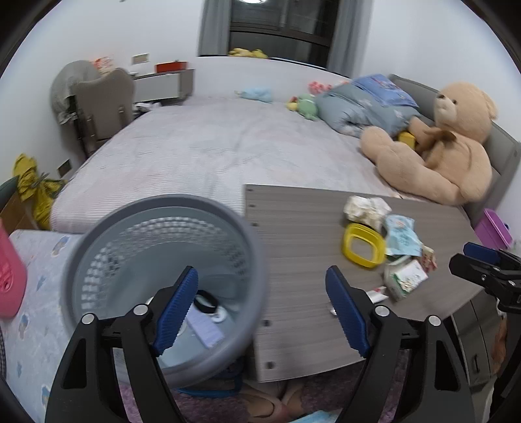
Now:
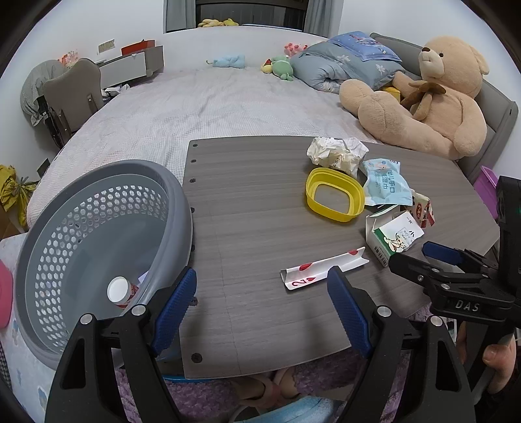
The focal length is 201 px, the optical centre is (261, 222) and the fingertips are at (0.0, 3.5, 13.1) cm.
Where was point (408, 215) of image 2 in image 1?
[416, 263]
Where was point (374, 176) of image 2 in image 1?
[393, 232]
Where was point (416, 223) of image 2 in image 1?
[422, 269]
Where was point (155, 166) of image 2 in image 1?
[223, 207]
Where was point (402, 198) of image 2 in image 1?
[413, 250]
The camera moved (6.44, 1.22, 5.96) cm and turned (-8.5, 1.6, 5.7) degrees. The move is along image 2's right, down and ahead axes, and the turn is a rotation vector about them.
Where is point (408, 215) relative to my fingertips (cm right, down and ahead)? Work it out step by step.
In image 1: (416, 263)
Lens distortion: too large to triangulate
Depth ≈ 19.1 cm
Right of the camera ≈ 17.3 cm
Down from the camera ≈ -0.7 cm
From the fingertips = (right, down, depth) - fingertips = (17.3, -0.7, 19.1) - (0.0, 3.5, 13.1) = (17.3, -4.2, 6.0) cm
Between the fingers? no
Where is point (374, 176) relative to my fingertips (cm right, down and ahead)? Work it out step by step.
In image 1: (393, 232)
Lens distortion: too large to triangulate
Depth ≈ 21.9 cm
Right of the camera ≈ 14.2 cm
Down from the camera ≈ -5.7 cm
From the fingertips = (right, down, depth) - fingertips = (14.2, -5.7, 21.9) - (0.0, 3.5, 13.1) = (14.2, -9.2, 8.8) cm
Between the fingers? no
